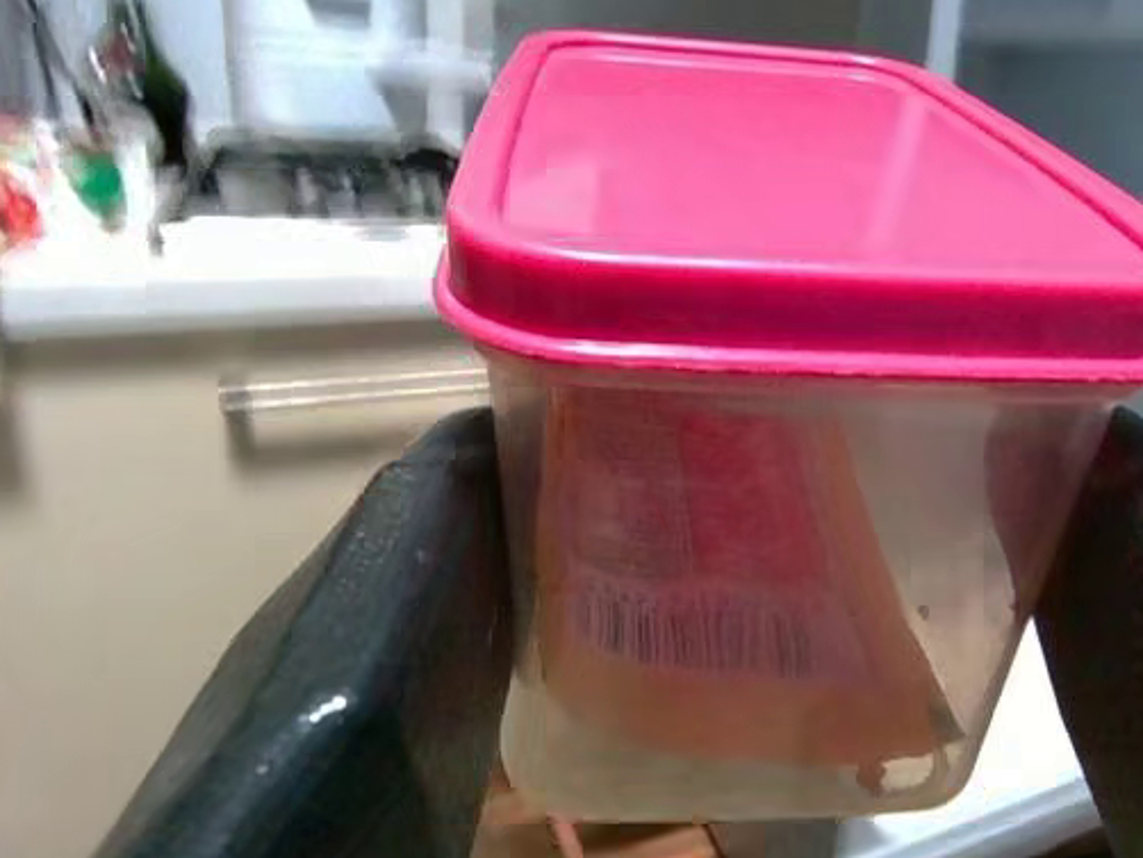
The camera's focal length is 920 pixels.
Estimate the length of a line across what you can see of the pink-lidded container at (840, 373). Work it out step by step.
Physical span ≈ 10.6 cm
Opposite edges: (840, 53), (840, 813)
Span in pixels = 813 - 53 = 760 px
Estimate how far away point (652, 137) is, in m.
0.100
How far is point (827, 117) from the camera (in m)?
0.115
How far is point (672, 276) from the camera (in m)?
0.063
